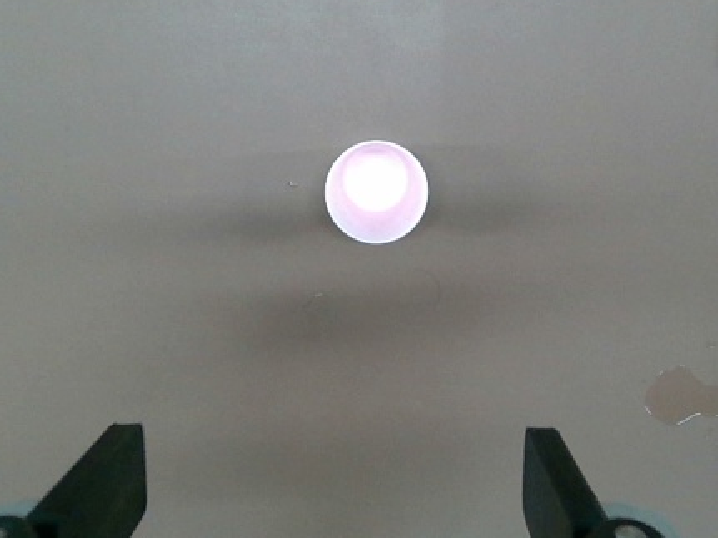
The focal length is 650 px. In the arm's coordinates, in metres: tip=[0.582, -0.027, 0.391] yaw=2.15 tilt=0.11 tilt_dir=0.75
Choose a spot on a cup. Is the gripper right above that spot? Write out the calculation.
Cup: pixel (378, 192)
Where the gripper would land: (357, 184)
Gap right in the picture ~ 0.018 m
Gap up in the picture ~ -0.008 m
Picture right, in the arm's axes = (cos(yaw), sin(yaw)) = (cos(2.15), sin(2.15)) = (-0.547, 0.837)
Picture up, in the arm's axes = (-sin(yaw), cos(yaw)) = (-0.837, -0.547)
Move = gap right * picture right + gap up * picture up = 0.018 * (-0.547, 0.837) + (-0.008) * (-0.837, -0.547) = (-0.003, 0.019) m
Goal = tip + move = (0.582, -0.027) + (-0.003, 0.019) = (0.579, -0.008) m
Distance to move = sqrt((-0.003)**2 + 0.019**2) = 0.019 m
Lined up (within 0.02 m)? 0.019 < 0.02, so yes
